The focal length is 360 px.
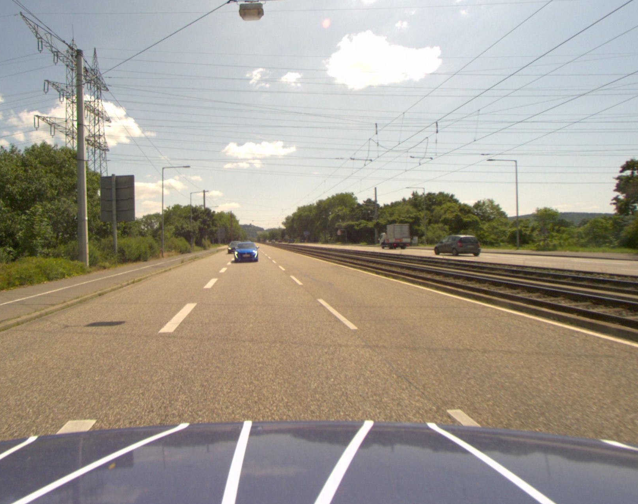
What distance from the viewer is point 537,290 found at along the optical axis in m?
11.6

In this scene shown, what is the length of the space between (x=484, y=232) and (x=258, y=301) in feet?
142

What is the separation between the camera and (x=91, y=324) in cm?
693

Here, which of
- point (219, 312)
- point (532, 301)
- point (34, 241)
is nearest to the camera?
point (219, 312)

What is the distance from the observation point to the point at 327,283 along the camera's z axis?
43.1ft

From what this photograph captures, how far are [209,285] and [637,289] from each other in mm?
12661

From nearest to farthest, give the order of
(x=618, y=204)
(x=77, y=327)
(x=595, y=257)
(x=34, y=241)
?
(x=77, y=327) < (x=34, y=241) < (x=595, y=257) < (x=618, y=204)

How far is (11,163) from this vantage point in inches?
810

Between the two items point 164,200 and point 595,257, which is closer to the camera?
point 595,257

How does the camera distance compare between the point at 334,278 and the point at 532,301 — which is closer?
the point at 532,301

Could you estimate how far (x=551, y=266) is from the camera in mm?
19209

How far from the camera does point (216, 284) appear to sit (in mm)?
13489

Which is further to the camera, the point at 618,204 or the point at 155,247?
the point at 618,204

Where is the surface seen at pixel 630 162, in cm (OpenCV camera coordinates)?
(2259, -677, 3195)

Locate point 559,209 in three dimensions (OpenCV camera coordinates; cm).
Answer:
(1960, -368, 3486)

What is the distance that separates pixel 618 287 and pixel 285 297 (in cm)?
962

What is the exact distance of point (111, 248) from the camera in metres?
21.1

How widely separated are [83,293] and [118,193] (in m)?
13.0

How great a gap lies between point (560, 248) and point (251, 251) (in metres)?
25.3

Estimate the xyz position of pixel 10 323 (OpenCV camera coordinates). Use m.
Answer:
(-6.49, 1.52, 6.42)

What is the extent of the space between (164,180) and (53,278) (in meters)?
20.9

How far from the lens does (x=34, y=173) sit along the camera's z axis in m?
22.6

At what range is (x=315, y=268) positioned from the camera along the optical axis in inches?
758
